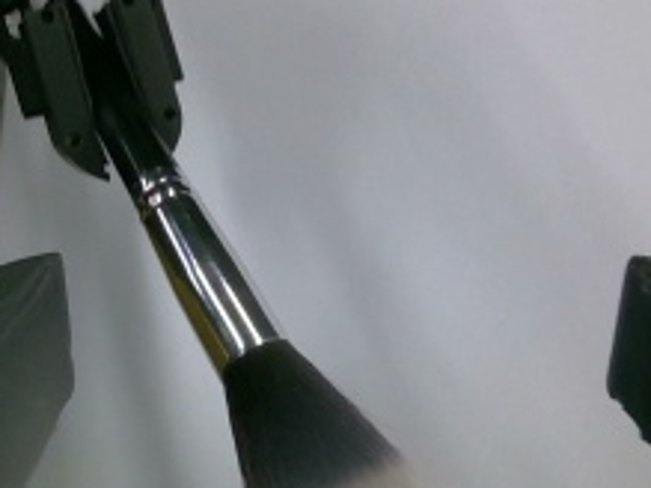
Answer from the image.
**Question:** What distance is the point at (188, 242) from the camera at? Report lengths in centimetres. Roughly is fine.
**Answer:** Around 12 centimetres

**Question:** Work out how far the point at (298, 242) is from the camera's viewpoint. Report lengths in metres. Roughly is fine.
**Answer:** Around 0.22 metres

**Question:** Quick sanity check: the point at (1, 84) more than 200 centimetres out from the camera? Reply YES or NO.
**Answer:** NO

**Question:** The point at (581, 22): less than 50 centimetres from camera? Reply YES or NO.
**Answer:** YES

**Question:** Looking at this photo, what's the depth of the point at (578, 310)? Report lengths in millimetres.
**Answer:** Around 214 millimetres

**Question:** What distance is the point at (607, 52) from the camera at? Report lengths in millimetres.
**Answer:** Around 280 millimetres

